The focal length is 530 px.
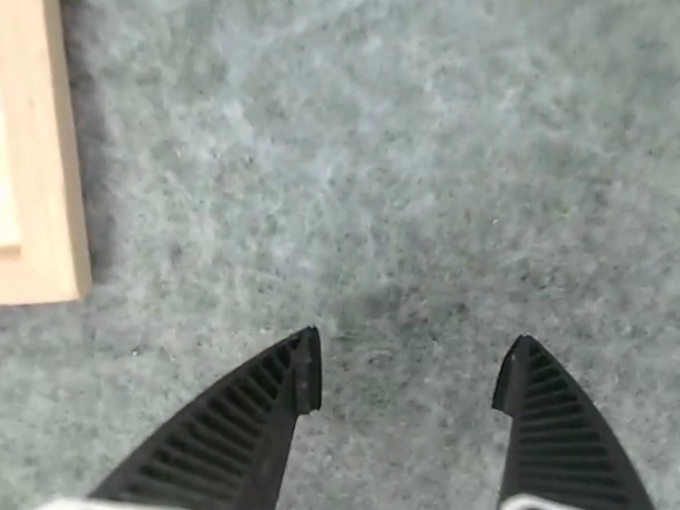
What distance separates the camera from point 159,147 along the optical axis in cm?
11.9

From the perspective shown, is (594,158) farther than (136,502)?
Yes

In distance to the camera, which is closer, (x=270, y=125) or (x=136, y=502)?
(x=136, y=502)

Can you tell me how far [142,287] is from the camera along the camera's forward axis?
4.88 inches

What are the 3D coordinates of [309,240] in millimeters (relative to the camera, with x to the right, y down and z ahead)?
(-7, -3, 125)

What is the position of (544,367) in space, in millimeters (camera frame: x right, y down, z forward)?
(43, 24, 110)

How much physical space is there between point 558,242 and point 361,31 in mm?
69

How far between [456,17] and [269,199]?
0.192 ft

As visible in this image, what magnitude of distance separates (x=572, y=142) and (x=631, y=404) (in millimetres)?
73

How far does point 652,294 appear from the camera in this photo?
13.6cm

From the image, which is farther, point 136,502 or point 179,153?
point 179,153

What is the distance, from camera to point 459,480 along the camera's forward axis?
0.141 meters

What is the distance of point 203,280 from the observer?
0.125m

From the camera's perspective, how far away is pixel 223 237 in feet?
0.405

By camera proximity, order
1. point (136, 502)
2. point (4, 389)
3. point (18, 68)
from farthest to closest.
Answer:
point (4, 389) > point (18, 68) > point (136, 502)

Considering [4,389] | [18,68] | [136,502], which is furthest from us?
[4,389]

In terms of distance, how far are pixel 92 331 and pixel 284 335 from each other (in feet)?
0.144

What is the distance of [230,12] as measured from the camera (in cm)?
11.5

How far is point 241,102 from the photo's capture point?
118 mm

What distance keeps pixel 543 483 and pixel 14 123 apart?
0.116 meters

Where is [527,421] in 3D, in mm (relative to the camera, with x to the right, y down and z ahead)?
(34, 30, 95)

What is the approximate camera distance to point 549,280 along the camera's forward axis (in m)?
0.133
